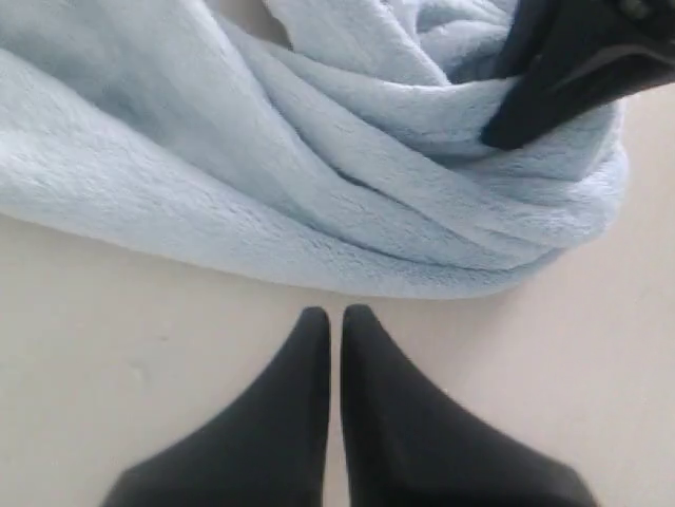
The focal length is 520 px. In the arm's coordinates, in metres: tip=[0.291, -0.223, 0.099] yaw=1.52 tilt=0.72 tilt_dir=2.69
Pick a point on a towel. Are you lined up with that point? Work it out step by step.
Towel: at (324, 163)
Going straight down, the gripper lands at: (251, 376)
Offset right in the image ≈ 0.023 m
Offset up in the image ≈ 0.092 m
Image right, in the arm's axes = (cos(yaw), sin(yaw)) = (cos(1.52), sin(1.52)) = (0.051, 0.999)
Image up, in the arm's axes = (-sin(yaw), cos(yaw)) = (-0.999, 0.051)
Move = offset right × image right + offset up × image up = 0.023 × (0.051, 0.999) + 0.092 × (-0.999, 0.051) = (-0.091, 0.028) m
Target = tip + move = (0.291, -0.223) + (-0.091, 0.028) = (0.200, -0.195) m
Length of the move = √((-0.091)² + 0.028²) = 0.095 m
Lined up (within 0.02 m)? 0.095 ≥ 0.02, so no
